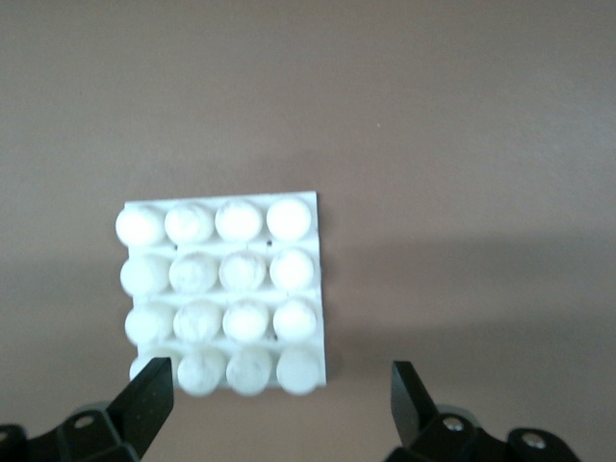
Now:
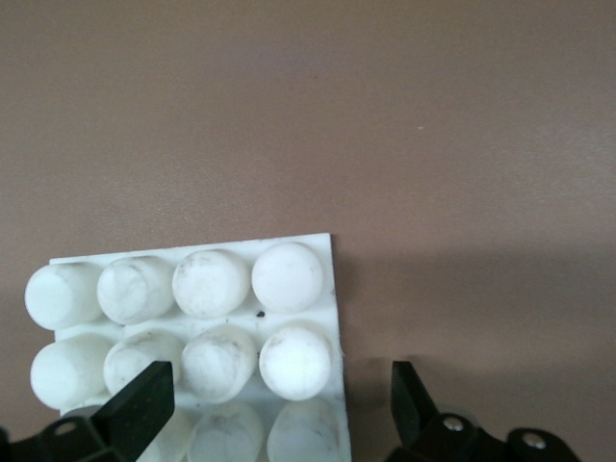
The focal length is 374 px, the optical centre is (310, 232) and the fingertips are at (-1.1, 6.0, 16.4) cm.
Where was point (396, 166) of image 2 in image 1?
[361, 150]
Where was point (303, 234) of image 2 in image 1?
[299, 191]
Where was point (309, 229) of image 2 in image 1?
[302, 188]
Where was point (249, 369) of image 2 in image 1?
[263, 275]
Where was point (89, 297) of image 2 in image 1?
[158, 228]
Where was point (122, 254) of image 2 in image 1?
[176, 200]
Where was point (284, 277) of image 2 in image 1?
[286, 219]
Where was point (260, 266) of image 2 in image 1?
[272, 211]
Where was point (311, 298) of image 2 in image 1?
[303, 233]
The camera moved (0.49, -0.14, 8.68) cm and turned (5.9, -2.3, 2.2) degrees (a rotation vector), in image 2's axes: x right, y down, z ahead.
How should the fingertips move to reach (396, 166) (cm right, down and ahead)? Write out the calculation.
Match in image 1: (361, 150)
Lens distortion: small
Corrected for the turn = (361, 150) rotated by (-5.9, 2.3, -2.2) degrees = (373, 187)
Disparity in x = 373 - 396 = -23 px
Pixels from centre = 373 - 310 = 63 px
Depth = (focal length * move right - pixels from centre * move ahead) / disparity = (374 * 0.49 - 63 * 8.68) / (-23) = (183.26 - 546.84) / (-23) = -363.58 / (-23) = 15.8 cm
Right of the camera = (x - centre x) * depth / focal length = (396 - 310) * 15.8 / 374 = 3.6 cm
Down from the camera = (y - centre y) * depth / focal length = (166 - 232) * 15.8 / 374 = -2.8 cm
Offset = (right, down, depth) - fingertips = (3.6, -2.8, 15.8) - (-1.1, 6.0, 16.4) = (4.7, -8.8, -0.6) cm
Between the fingers? no
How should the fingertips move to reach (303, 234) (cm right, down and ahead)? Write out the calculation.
Match in image 1: (299, 191)
Lens distortion: small
Corrected for the turn = (299, 191) rotated by (-5.9, 2.3, -2.2) degrees = (313, 230)
Disparity in x = 313 - 303 = 10 px
Pixels from centre = 313 - 310 = 3 px
Depth = (focal length * move right - pixels from centre * move ahead) / disparity = (374 * 0.49 - 3 * 8.68) / 10 = (183.26 - 26.04) / 10 = 157.22 / 10 = 15.7 cm
Right of the camera = (x - centre x) * depth / focal length = (303 - 310) * 15.7 / 374 = -0.3 cm
Down from the camera = (y - centre y) * depth / focal length = (234 - 232) * 15.7 / 374 = 0.1 cm
Offset = (right, down, depth) - fingertips = (-0.3, 0.1, 15.7) - (-1.1, 6.0, 16.4) = (0.8, -5.9, -0.7) cm
Between the fingers? no
